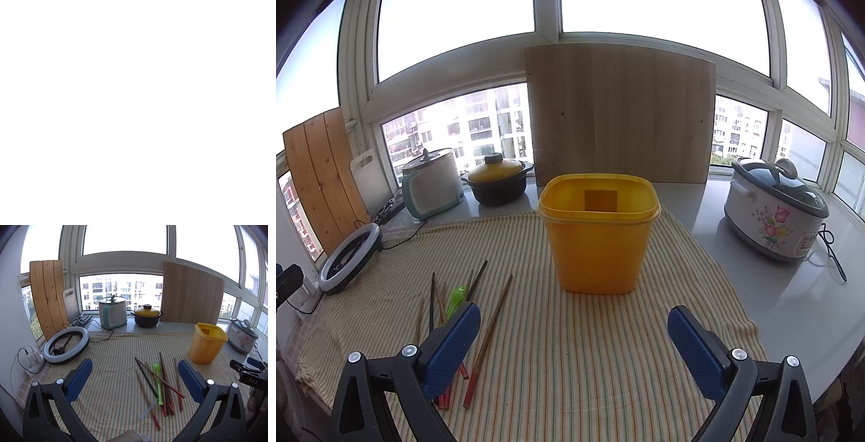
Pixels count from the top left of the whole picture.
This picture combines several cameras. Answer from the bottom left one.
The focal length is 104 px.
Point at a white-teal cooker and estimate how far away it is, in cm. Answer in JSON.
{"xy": [112, 313], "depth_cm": 53.4}
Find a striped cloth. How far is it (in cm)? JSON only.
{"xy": [114, 358], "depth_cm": 38.4}
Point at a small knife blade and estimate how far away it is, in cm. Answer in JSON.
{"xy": [147, 408], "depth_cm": 21.2}
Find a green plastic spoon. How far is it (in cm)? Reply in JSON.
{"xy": [157, 380], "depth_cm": 29.3}
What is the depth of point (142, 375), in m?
0.324
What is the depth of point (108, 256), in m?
0.526
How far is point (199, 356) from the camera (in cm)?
34.0
